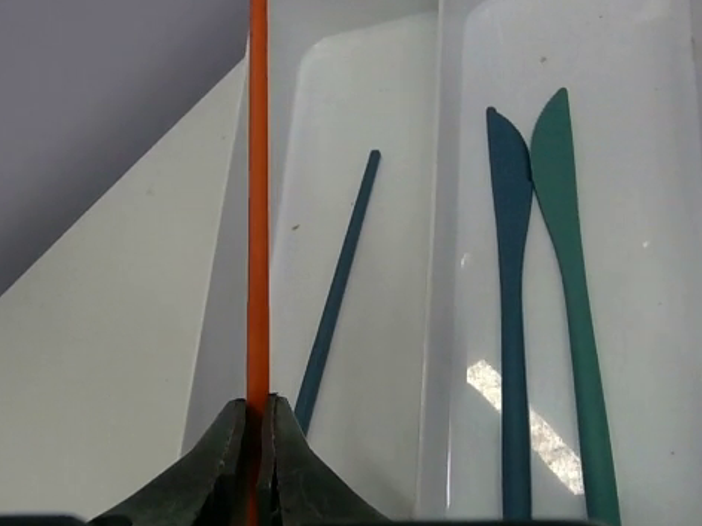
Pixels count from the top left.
**Say someone nudges the teal knife at (x=574, y=300) straight toward the middle of the picture. Would it slide right or left?**
Left

**To put the thin orange utensil at (x=258, y=196) on the opposite side of the navy knife at (x=512, y=300) in the camera's view, should it be moved right or left?**
Right

**Trimming the picture strip by strip from its bottom, does the thin orange utensil at (x=258, y=196) survive longer than the teal knife at (x=574, y=300)?**
Yes

**Suppose the thin orange utensil at (x=258, y=196) and the thin navy handle at (x=336, y=293) were shifted, keeping their distances from the camera, so it looked straight through both. Which would be in front, the thin orange utensil at (x=258, y=196) or the thin navy handle at (x=336, y=293)?**
The thin orange utensil

**If the image were flipped only top to bottom, which side of the thin navy handle at (x=336, y=293) would the navy knife at (x=512, y=300) be on, left or right?**
Right

**After mirroring the image left-to-right, is the teal knife at (x=574, y=300) on the left or right side?**
Left

